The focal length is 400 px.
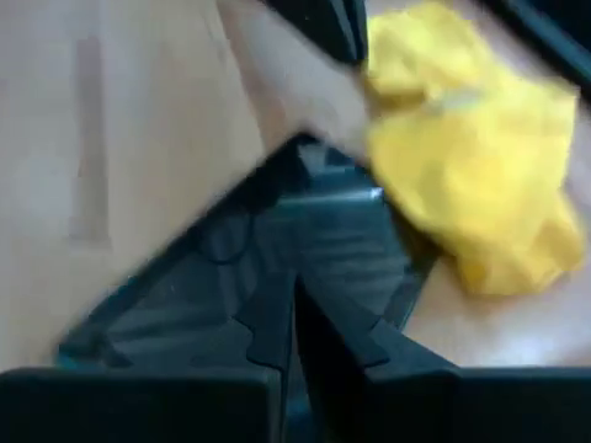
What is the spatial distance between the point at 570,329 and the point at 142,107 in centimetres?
27.2

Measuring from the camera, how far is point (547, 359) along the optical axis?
211 millimetres

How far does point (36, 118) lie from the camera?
0.206 metres

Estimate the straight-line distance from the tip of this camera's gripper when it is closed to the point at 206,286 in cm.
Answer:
7.8

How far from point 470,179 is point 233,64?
0.176m

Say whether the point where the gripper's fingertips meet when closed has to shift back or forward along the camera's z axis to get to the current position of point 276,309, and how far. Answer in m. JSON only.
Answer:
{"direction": "back", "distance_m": 0.031}

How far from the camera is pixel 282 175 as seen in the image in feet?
0.756

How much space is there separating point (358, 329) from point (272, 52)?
0.915 feet

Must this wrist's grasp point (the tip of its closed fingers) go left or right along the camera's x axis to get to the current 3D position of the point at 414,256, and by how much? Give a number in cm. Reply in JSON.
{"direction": "right", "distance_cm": 6.1}

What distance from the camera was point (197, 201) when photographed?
205mm

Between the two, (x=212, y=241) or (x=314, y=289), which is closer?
(x=314, y=289)

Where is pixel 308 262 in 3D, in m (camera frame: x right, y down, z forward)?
(0.006, 0.020, 0.196)

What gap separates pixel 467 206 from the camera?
0.209 metres

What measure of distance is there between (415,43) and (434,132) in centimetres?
9.4

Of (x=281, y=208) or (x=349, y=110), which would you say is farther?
(x=349, y=110)

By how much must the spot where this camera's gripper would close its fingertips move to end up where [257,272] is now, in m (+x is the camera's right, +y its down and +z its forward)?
(-0.020, 0.005, 0.076)

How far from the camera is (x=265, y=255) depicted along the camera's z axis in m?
0.192

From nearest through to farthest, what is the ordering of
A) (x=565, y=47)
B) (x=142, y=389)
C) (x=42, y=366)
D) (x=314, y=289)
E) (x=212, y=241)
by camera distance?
(x=142, y=389), (x=314, y=289), (x=42, y=366), (x=212, y=241), (x=565, y=47)

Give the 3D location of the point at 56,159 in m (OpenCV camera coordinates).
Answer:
(-0.122, -0.032, 0.194)

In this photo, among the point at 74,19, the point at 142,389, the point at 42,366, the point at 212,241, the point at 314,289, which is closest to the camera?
the point at 142,389

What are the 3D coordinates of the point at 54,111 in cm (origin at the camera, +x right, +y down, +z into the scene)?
(-13.4, -6.1, 21.2)

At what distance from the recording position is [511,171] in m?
0.221

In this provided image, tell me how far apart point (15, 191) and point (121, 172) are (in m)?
0.049

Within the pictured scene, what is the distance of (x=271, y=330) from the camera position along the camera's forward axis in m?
0.070

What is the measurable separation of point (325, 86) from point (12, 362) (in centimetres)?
25.4

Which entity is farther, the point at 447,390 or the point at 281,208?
the point at 281,208

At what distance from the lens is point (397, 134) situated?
0.233 meters
